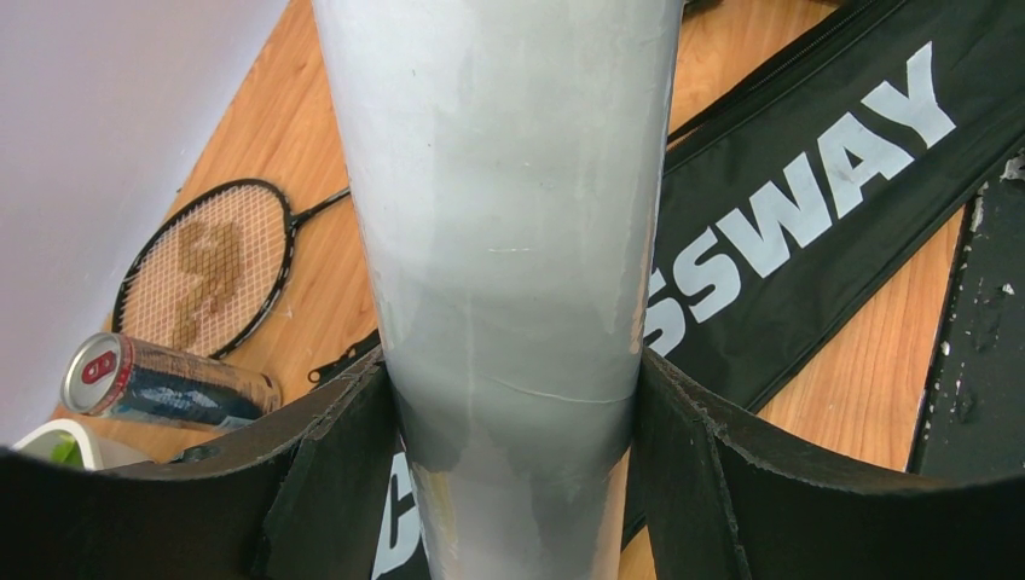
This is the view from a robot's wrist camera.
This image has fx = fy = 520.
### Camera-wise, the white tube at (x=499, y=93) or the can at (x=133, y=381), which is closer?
white tube

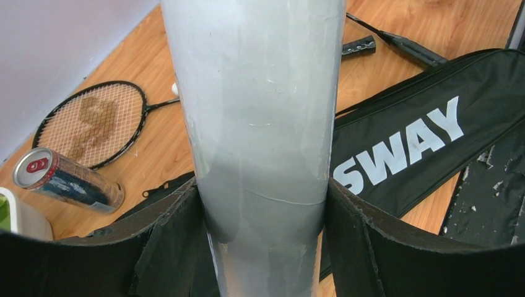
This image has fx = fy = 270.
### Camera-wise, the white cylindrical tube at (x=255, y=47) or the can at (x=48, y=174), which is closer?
white cylindrical tube

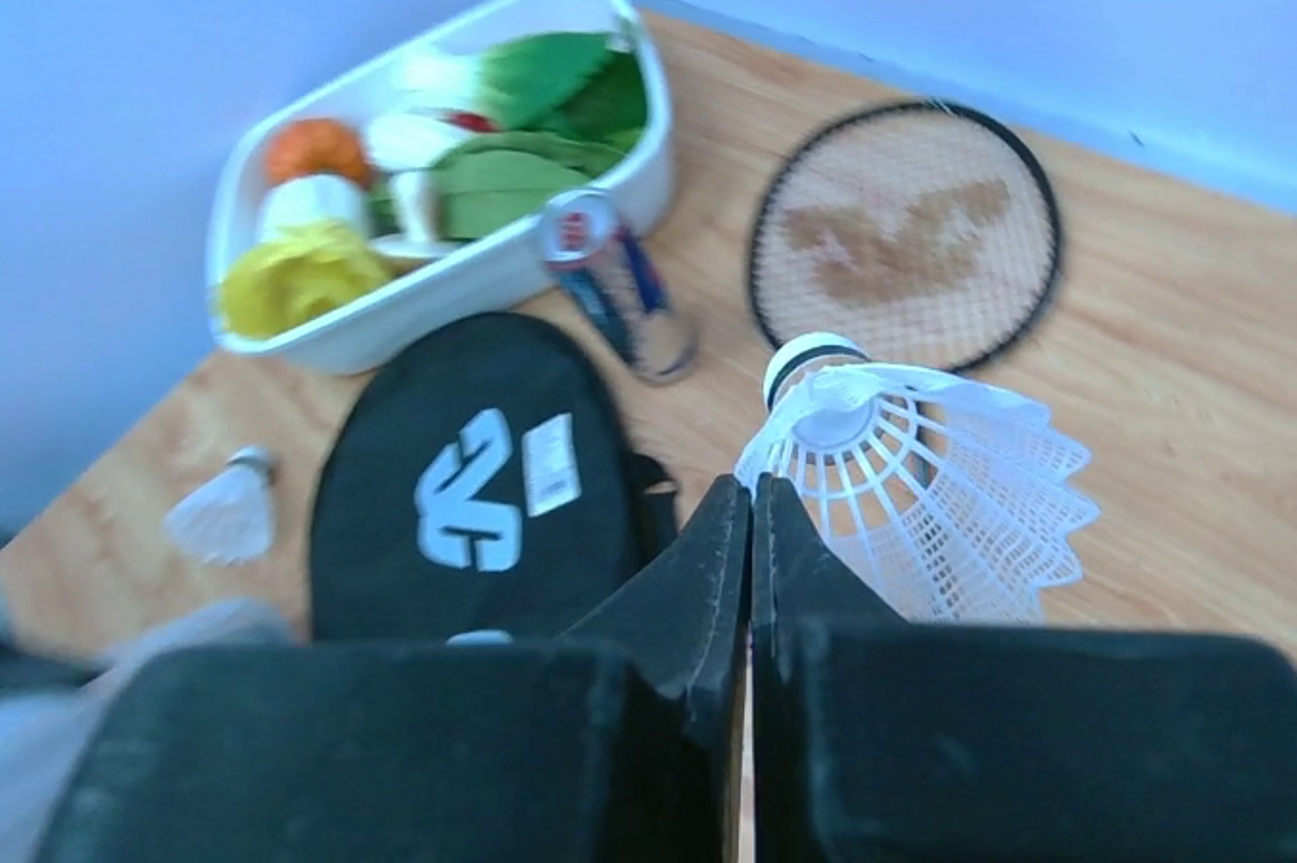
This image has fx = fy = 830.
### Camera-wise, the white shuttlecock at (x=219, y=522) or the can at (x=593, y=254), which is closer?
can

